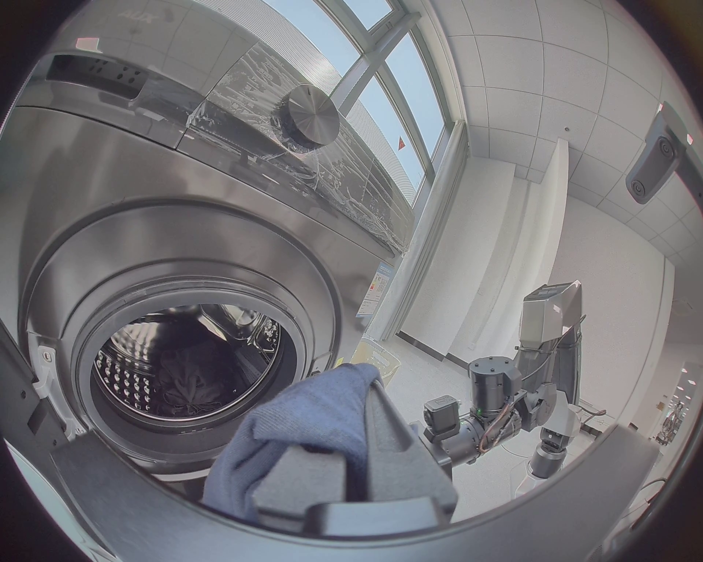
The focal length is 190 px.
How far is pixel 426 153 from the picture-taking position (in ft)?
5.612

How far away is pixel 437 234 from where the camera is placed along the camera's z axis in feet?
7.134

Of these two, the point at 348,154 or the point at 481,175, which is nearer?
the point at 348,154

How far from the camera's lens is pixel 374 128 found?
1.120 m

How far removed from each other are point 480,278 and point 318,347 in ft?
7.945

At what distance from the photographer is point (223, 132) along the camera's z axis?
0.319 feet

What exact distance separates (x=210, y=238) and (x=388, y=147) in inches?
64.80

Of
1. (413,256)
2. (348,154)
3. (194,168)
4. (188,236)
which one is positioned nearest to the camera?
(194,168)

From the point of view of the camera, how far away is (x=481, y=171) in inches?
83.83

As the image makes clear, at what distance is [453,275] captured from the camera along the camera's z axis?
2241 mm

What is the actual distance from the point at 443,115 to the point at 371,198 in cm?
267.6

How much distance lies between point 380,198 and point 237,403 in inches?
17.76

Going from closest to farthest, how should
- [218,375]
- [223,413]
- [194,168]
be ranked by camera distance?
[194,168]
[223,413]
[218,375]

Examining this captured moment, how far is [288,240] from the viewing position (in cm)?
18.6

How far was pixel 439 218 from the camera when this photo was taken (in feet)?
6.665

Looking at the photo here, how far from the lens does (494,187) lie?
2.043 meters

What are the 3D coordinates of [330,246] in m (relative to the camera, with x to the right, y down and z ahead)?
(-0.025, -0.041, 0.228)

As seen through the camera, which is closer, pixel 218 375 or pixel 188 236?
pixel 188 236

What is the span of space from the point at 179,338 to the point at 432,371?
2.069m

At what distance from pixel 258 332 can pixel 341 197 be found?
509mm

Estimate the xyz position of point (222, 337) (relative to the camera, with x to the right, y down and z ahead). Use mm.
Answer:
(-367, 163, 465)

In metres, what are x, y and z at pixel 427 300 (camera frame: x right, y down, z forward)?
(0.991, 0.264, 2.364)

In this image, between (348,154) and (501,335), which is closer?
(348,154)
